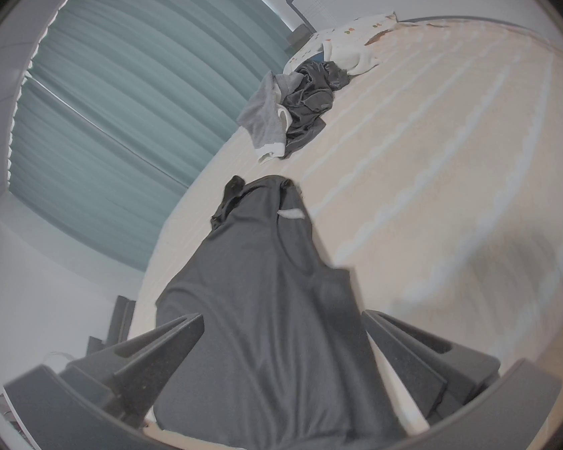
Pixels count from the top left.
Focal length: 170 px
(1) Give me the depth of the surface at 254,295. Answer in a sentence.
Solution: As far as I can tell, the surface at 254,295 is 22.5 centimetres from the camera.
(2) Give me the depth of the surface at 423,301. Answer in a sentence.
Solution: As far as I can tell, the surface at 423,301 is 10.3 centimetres from the camera.
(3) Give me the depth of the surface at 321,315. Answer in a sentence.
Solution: As far as I can tell, the surface at 321,315 is 15.3 centimetres from the camera.
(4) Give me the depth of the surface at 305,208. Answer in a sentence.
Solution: As far as I can tell, the surface at 305,208 is 24.6 centimetres from the camera.
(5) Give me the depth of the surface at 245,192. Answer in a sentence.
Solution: As far as I can tell, the surface at 245,192 is 37.3 centimetres from the camera.
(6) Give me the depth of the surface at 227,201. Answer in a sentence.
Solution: As far as I can tell, the surface at 227,201 is 37.1 centimetres from the camera.
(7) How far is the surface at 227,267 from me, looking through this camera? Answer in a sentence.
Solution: Along the camera's viewing axis, the surface at 227,267 is 30.2 centimetres out.
